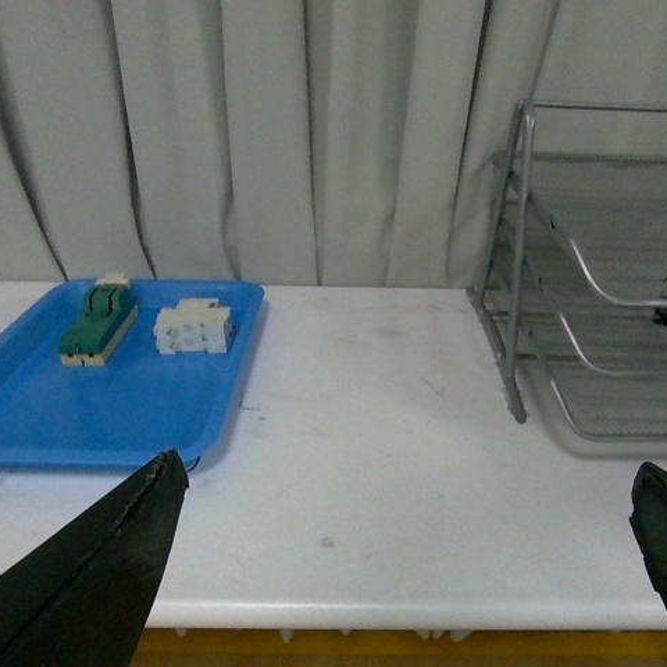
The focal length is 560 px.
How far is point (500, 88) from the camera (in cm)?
60.9
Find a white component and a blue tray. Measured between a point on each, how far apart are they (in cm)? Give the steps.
White component: pixel (198, 325), depth ≈ 60.1 cm
Blue tray: pixel (14, 409), depth ≈ 52.6 cm
Offset across the image ≈ 17.6 cm
Depth offset = 60.1 − 52.6 = 7.5 cm
Distance = √(offset across the image² + depth offset²) = √(17.6² + 7.5²) = 19.1 cm
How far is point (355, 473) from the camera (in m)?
0.46
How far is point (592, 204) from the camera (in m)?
0.68
